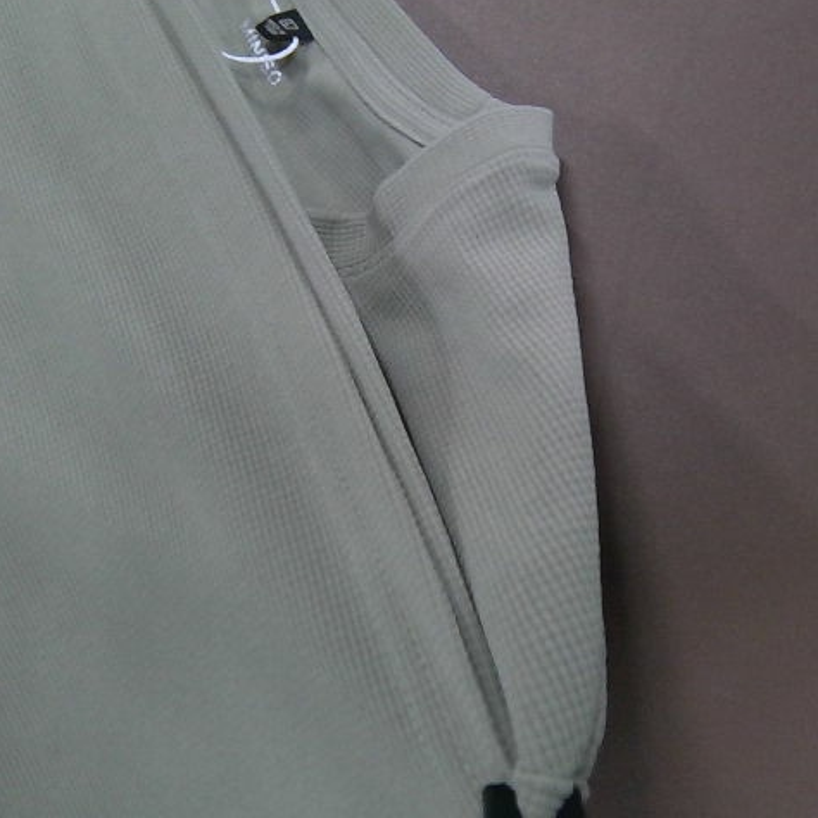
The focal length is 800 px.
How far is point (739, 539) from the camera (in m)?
0.213
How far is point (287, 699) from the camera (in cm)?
21.9
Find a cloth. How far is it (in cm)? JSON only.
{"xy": [252, 506], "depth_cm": 22.5}
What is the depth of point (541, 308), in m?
0.217
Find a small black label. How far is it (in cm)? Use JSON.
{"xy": [283, 25], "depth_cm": 25.9}
